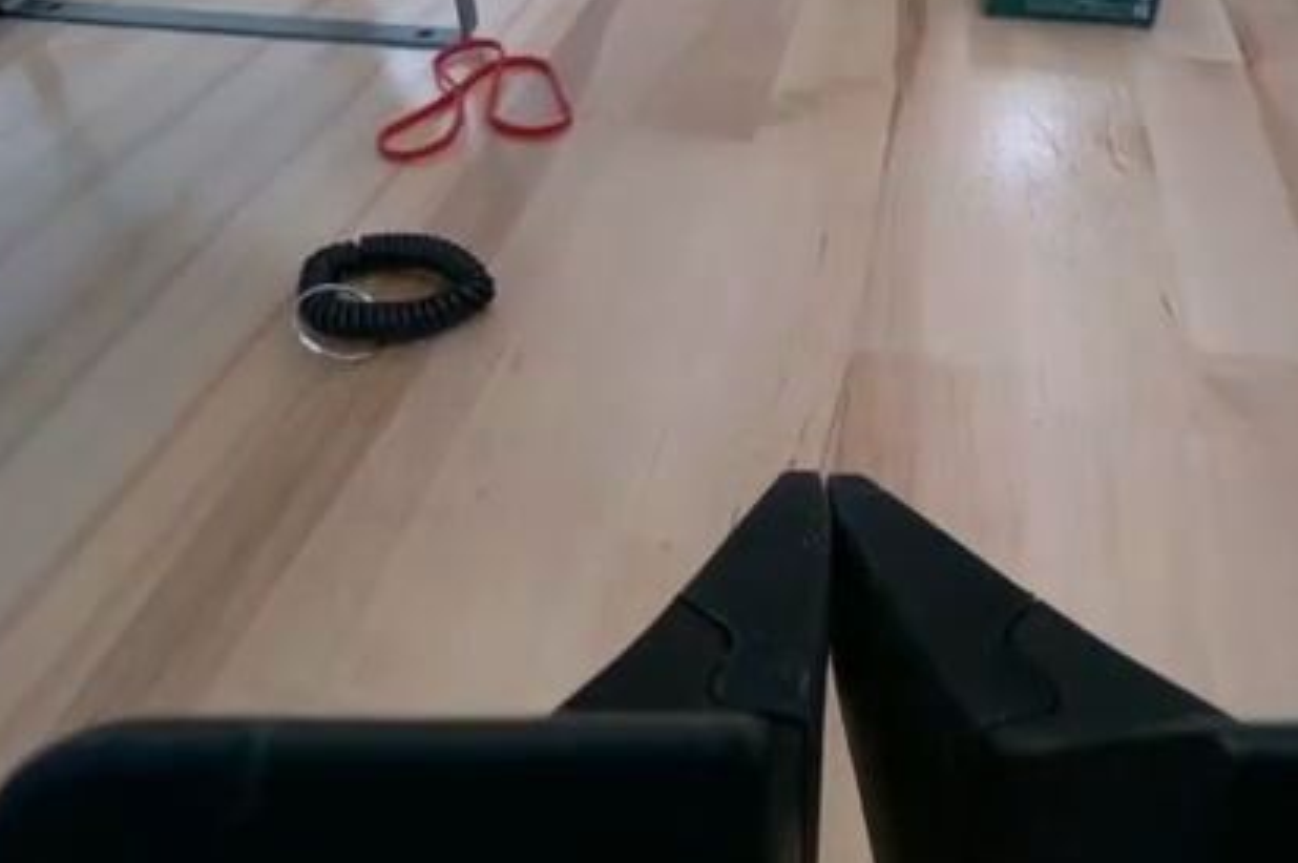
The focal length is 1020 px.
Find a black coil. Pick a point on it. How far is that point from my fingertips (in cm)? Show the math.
Where the fingertips would meet: pixel (830, 527), depth ≈ 11.0 cm
Black coil: pixel (373, 322), depth ≈ 27.3 cm
Forward = object depth - fingertip depth = 27.3 - 11.0 = 16.3 cm
Right of the fingertips ≈ -10.7 cm
Down from the fingertips ≈ -2.6 cm
Straight-line distance = sqrt(forward^2 + right^2 + down^2) = sqrt(16.3^2 + (-10.7)^2 + (-2.6)^2) = 19.7 cm
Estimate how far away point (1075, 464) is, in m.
0.25
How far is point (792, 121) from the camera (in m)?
0.37
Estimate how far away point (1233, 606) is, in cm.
21.7
